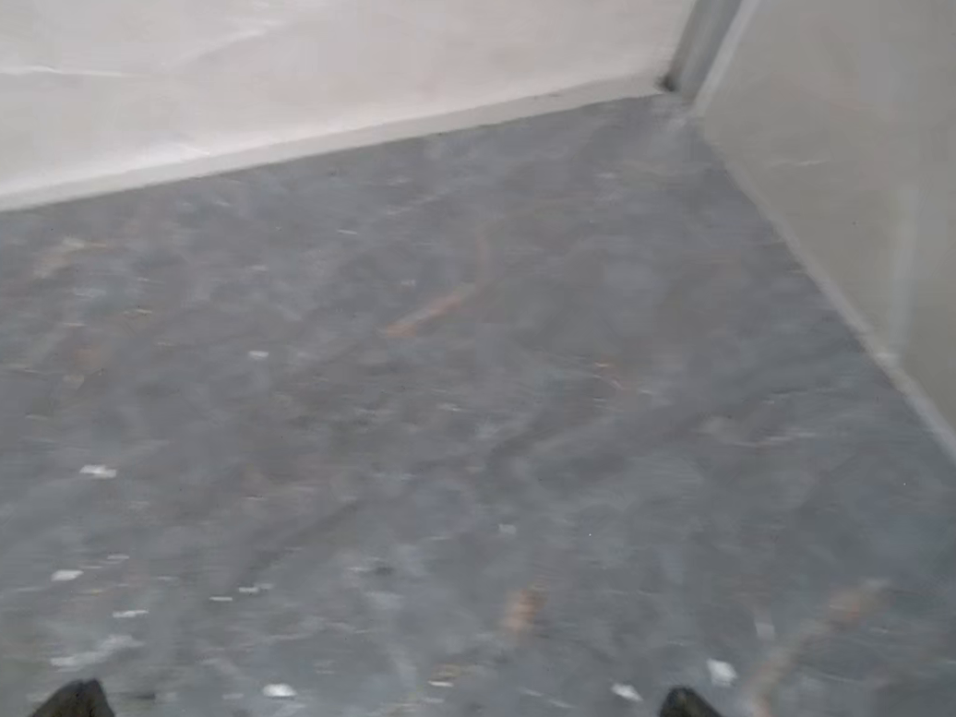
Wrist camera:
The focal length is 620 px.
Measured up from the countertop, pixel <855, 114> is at 5.1 cm.
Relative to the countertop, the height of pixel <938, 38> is 11.0 cm.
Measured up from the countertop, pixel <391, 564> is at 0.0 cm.
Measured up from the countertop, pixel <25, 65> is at 8.8 cm.
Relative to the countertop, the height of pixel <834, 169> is 1.5 cm.
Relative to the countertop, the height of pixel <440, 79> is 3.2 cm.
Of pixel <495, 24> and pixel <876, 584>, pixel <495, 24> is higher.
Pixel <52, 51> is 9.2 cm above the countertop.
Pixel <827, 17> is 8.5 cm above the countertop.
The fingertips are 21.6 cm off the countertop.
